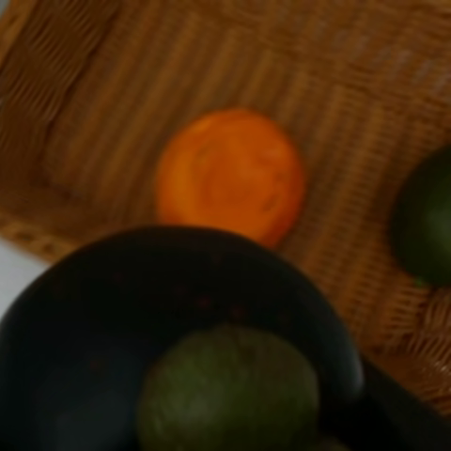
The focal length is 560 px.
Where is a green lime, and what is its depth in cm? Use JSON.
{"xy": [422, 220], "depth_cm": 28.9}
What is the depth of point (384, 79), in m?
0.344
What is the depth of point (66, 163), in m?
0.341
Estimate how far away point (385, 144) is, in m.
0.350
